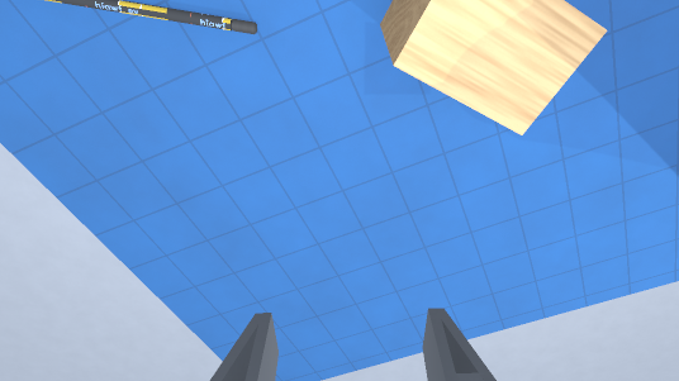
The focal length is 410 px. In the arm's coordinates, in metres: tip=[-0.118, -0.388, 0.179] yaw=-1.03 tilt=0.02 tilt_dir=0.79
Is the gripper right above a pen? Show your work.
Pen: pixel (125, 6)
Where the gripper would land: (347, 79)
Error right in the picture ≈ -0.127 m
Error up in the picture ≈ 0.045 m
Picture right, in the arm's axes = (cos(yaw), sin(yaw)) = (cos(-1.03), sin(-1.03)) = (0.515, -0.857)
Picture up, in the arm's axes = (-sin(yaw), cos(yaw)) = (0.857, 0.515)
Move = error right * picture right + error up * picture up = -0.127 * (0.515, -0.857) + 0.045 * (0.857, 0.515) = (-0.027, 0.132) m
Goal = tip + move = (-0.118, -0.388) + (-0.027, 0.132) = (-0.145, -0.256) m
Distance to move = sqrt((-0.027)^2 + 0.132^2) = 0.135 m
Lined up (within 0.02 m)? 0.135 >= 0.02, so no
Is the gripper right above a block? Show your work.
Block: pixel (484, 30)
Where the gripper would land: (347, 79)
Error right in the picture ≈ 0.058 m
Error up in the picture ≈ 0.049 m
Picture right, in the arm's axes = (cos(yaw), sin(yaw)) = (cos(-1.03), sin(-1.03)) = (0.515, -0.857)
Picture up, in the arm's axes = (-sin(yaw), cos(yaw)) = (0.857, 0.515)
Move = error right * picture right + error up * picture up = 0.058 * (0.515, -0.857) + 0.049 * (0.857, 0.515) = (0.072, -0.024) m
Goal = tip + move = (-0.118, -0.388) + (0.072, -0.024) = (-0.046, -0.412) m
Distance to move = sqrt(0.072^2 + (-0.024)^2) = 0.076 m
Lined up (within 0.02 m)? 0.076 >= 0.02, so no
